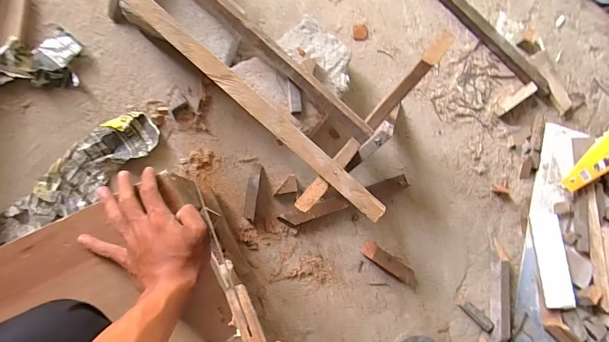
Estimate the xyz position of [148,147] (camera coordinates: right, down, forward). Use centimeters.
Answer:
(-28.9, -4.5, 63.2)

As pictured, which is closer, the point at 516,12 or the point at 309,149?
the point at 309,149

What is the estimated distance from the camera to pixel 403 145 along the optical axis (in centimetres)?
71.5

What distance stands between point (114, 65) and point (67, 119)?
133mm

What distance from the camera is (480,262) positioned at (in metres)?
0.711

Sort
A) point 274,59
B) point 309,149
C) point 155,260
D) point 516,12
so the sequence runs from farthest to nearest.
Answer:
point 516,12 → point 274,59 → point 309,149 → point 155,260

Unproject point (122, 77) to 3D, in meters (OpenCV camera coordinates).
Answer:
(-0.348, -0.179, 0.653)

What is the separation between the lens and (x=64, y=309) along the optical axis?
11.86 inches

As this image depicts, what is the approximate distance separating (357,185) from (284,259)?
0.790ft

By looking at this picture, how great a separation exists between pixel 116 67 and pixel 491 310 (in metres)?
0.886

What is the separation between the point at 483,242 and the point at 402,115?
0.319 metres

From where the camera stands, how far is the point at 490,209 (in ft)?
2.387

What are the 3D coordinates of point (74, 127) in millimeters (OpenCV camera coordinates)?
(-429, -82, 637)

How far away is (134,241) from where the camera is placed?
378 mm

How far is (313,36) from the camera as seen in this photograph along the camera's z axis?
2.113 feet

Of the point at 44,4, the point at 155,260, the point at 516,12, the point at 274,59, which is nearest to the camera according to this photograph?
the point at 155,260

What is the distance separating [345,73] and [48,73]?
1.779 ft

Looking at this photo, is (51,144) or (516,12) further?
(516,12)

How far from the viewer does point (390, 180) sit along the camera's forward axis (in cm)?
68.8

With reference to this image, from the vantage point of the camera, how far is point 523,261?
2.362 feet

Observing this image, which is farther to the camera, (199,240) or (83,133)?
(83,133)

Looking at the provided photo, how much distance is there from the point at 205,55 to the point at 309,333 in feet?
1.711

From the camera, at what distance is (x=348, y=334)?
2.154ft
